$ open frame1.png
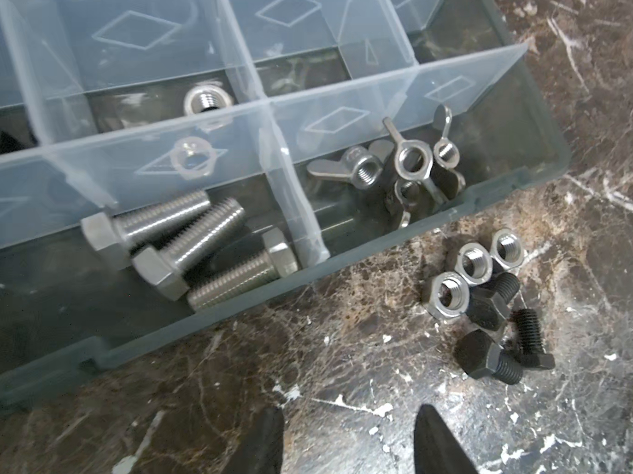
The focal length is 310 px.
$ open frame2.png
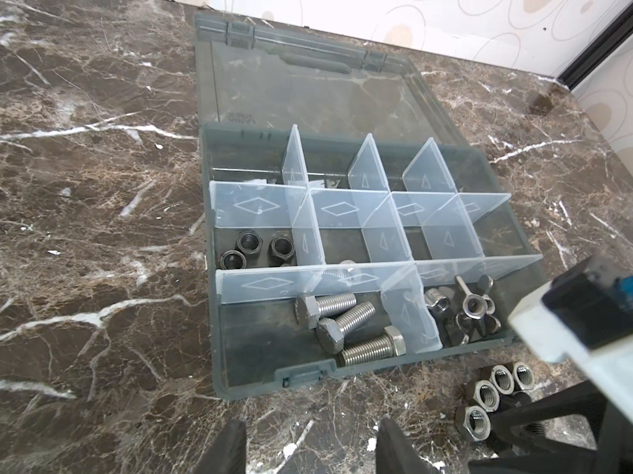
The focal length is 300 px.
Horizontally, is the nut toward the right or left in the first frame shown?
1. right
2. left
2. left
